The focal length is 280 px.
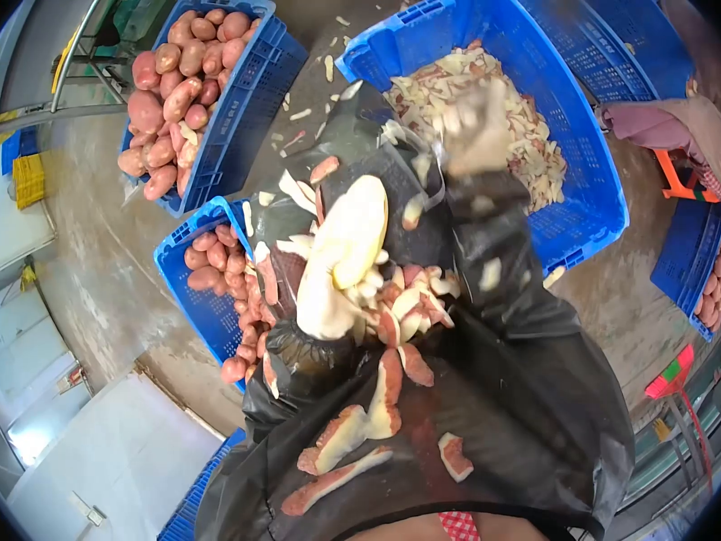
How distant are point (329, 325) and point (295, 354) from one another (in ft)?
0.155

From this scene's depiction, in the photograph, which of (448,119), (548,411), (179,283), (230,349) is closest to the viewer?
(548,411)

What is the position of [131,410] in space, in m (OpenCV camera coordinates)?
(-1.712, 1.067, 1.326)

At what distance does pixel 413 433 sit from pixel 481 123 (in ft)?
0.982

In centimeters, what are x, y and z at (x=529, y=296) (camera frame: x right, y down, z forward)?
(20.1, 3.2, 28.3)

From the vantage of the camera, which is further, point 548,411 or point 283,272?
point 283,272

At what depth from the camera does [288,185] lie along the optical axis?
0.380 metres

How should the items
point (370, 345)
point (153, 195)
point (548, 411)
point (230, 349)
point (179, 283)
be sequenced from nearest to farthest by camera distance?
point (548, 411)
point (370, 345)
point (153, 195)
point (179, 283)
point (230, 349)

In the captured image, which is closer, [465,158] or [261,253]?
[465,158]

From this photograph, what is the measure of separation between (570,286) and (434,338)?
0.694 m

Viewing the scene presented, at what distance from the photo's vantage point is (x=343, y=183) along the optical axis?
31.5 centimetres

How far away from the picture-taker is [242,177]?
0.789 meters

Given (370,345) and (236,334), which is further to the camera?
(236,334)

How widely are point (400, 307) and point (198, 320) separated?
70.9 cm

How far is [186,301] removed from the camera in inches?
29.01

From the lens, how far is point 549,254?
0.473 m

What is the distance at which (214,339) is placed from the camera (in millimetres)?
776

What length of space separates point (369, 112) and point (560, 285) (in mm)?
792

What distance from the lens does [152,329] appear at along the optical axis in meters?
1.309

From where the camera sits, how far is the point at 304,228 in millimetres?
388

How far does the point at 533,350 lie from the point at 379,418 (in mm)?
156

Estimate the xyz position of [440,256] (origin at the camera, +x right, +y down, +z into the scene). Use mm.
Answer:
(99, -17, 332)

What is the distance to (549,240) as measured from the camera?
1.665 ft
